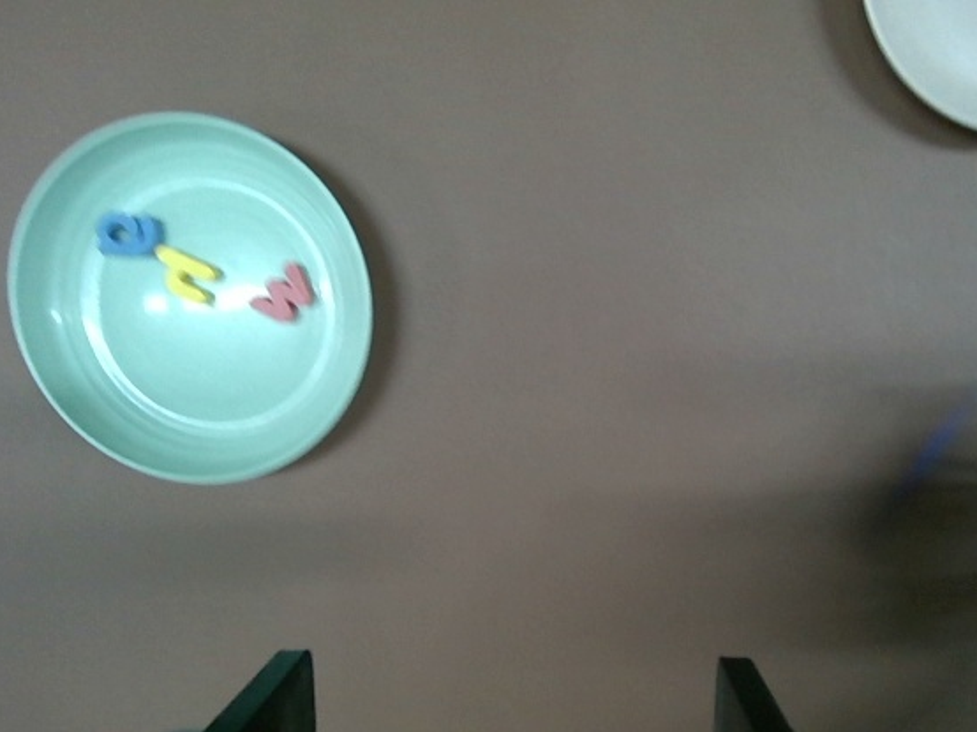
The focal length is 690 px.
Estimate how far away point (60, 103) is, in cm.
38.4
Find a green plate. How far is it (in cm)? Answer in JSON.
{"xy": [191, 392], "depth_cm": 40.1}
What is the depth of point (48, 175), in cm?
36.4
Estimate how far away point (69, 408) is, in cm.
38.4
